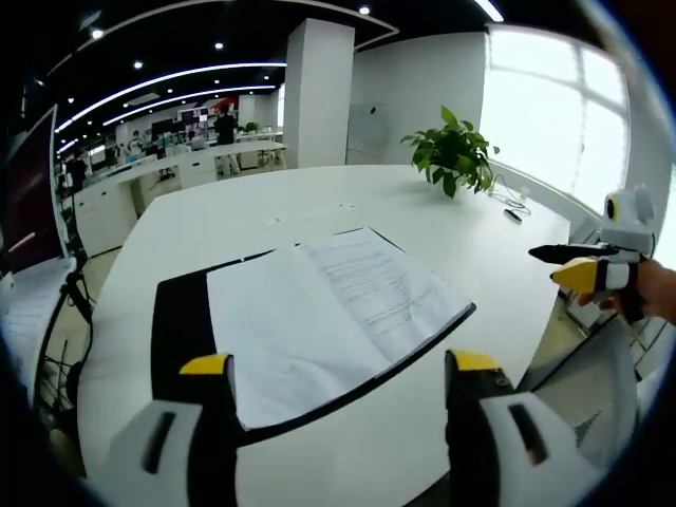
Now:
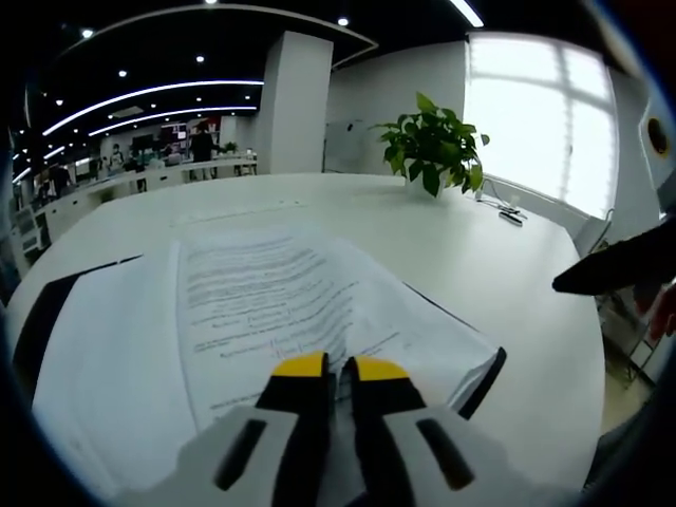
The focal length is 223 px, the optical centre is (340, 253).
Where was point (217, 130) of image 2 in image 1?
[235, 109]
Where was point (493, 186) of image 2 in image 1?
[505, 179]
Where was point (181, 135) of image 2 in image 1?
[202, 118]
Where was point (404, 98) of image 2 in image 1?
[425, 84]
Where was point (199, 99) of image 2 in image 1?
[217, 82]
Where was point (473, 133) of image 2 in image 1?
[486, 146]
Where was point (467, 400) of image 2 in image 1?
[455, 322]
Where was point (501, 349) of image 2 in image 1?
[472, 303]
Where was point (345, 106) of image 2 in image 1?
[367, 88]
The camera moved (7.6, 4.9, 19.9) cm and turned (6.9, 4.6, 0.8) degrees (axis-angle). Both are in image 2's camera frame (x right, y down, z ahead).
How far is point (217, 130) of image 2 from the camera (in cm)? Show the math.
In image 1: (235, 109)
Lens distortion: too large to triangulate
Estimated depth: about 511.1 cm
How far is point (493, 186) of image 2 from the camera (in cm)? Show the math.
In image 1: (505, 179)
Lens distortion: too large to triangulate
Estimated depth: about 173.4 cm
